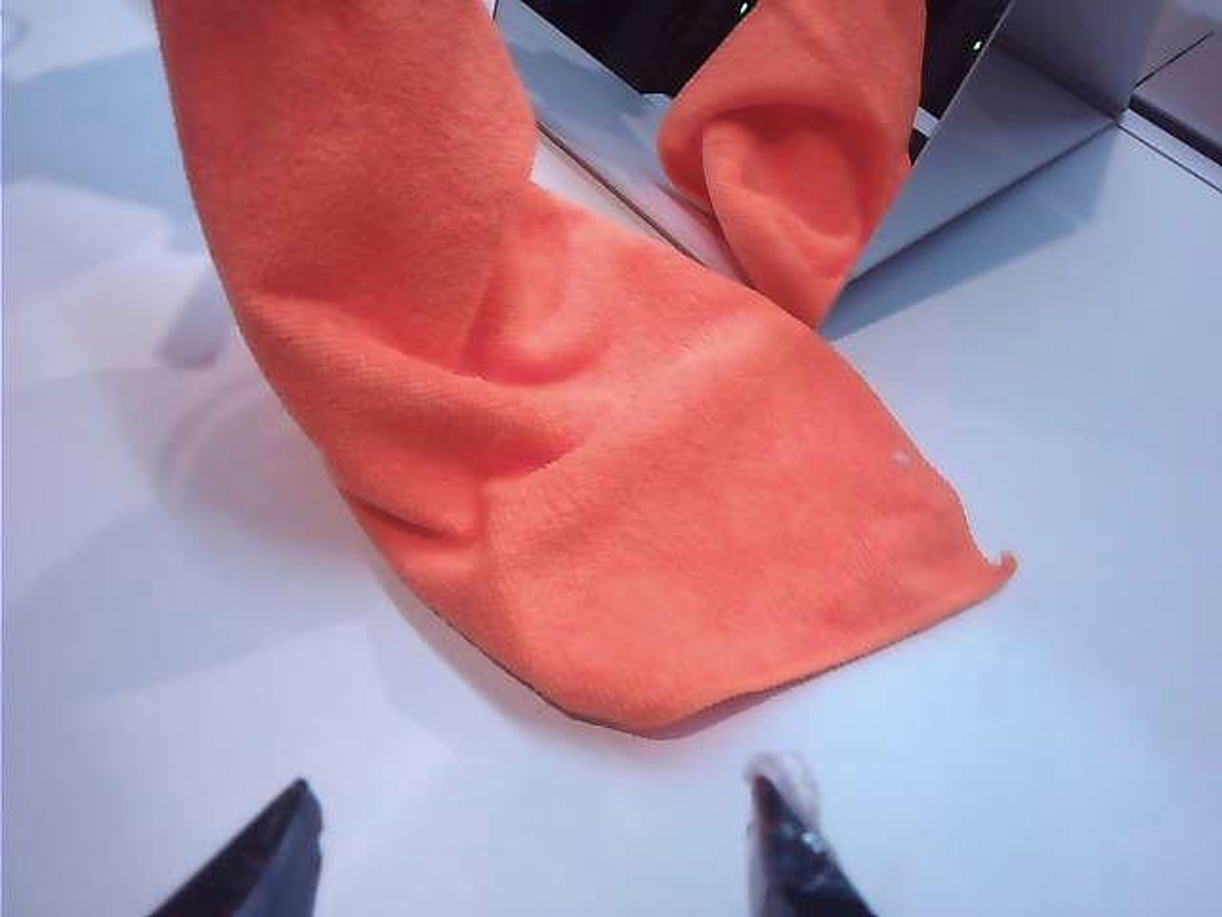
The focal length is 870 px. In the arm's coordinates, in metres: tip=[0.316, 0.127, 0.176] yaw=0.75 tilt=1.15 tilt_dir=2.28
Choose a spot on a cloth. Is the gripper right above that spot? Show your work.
Cloth: pixel (573, 461)
Going straight down, the gripper lands: below the picture
Error right in the picture ~ 0.002 m
Error up in the picture ~ 0.115 m
Picture right, in the arm's axes = (cos(yaw), sin(yaw)) = (cos(0.75), sin(0.75)) = (0.732, 0.682)
Picture up, in the arm's axes = (-sin(yaw), cos(yaw)) = (-0.682, 0.732)
Move = error right * picture right + error up * picture up = 0.002 * (0.732, 0.682) + 0.115 * (-0.682, 0.732) = (-0.077, 0.086) m
Goal = tip + move = (0.316, 0.127) + (-0.077, 0.086) = (0.239, 0.213) m
Distance to move = sqrt((-0.077)**2 + 0.086**2) = 0.115 m
Lined up (within 0.02 m)? 0.115 >= 0.02, so no
